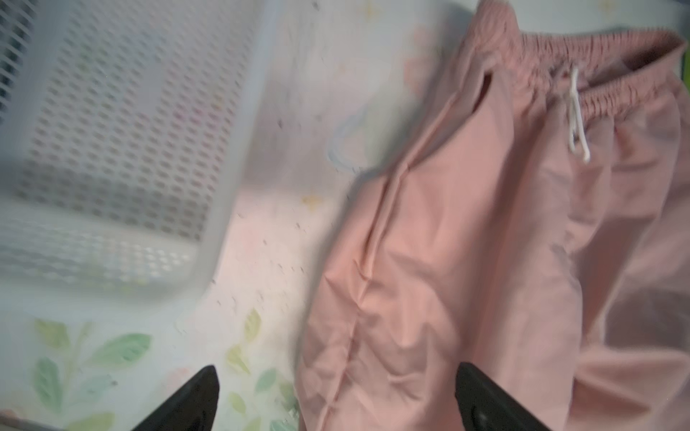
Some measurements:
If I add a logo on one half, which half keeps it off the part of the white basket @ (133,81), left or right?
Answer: right
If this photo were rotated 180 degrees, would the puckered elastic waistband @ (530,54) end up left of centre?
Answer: yes
